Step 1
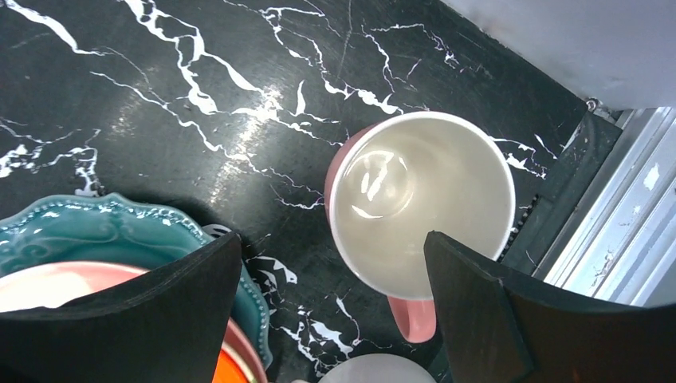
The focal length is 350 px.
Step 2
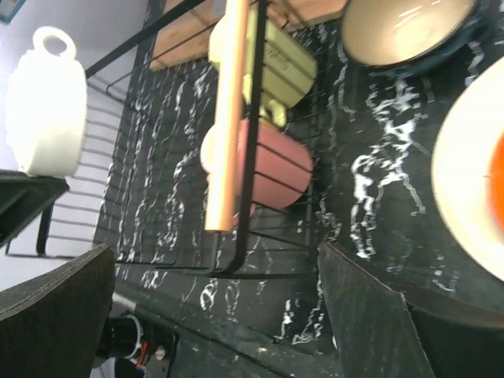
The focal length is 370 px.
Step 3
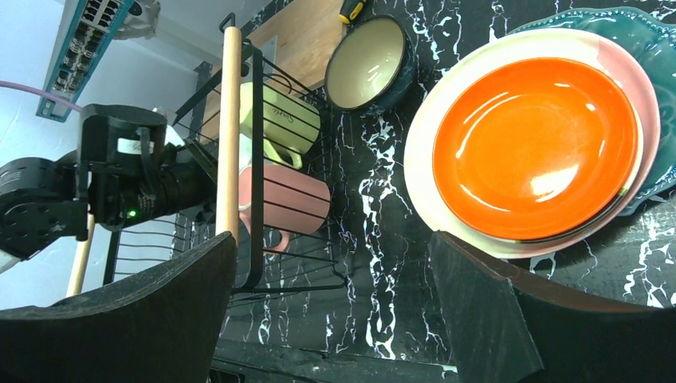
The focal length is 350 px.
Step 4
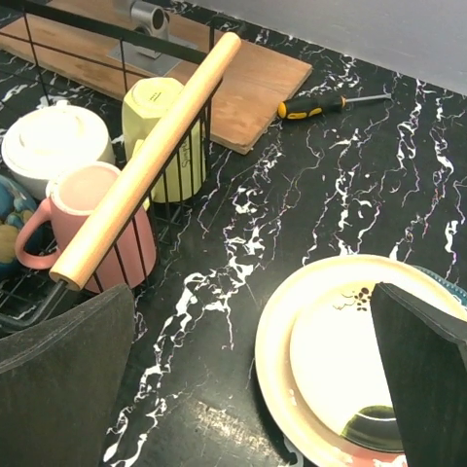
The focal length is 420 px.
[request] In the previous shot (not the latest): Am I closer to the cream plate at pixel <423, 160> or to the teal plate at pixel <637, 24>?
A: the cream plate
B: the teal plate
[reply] A
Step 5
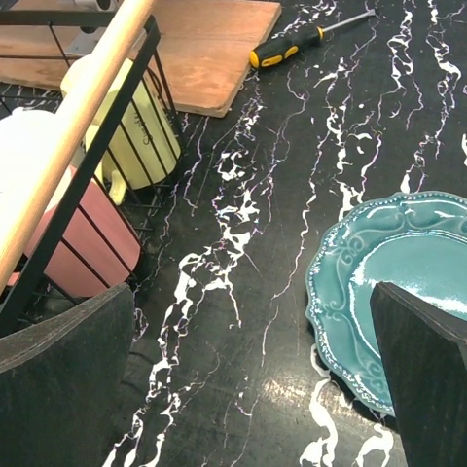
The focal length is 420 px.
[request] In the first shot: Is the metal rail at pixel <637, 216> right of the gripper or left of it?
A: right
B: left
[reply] A
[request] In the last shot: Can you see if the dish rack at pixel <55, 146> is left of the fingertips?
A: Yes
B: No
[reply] A
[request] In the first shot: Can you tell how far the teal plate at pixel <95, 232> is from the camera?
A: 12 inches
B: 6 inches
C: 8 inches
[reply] C
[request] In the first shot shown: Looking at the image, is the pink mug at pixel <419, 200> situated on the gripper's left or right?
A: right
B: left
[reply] A
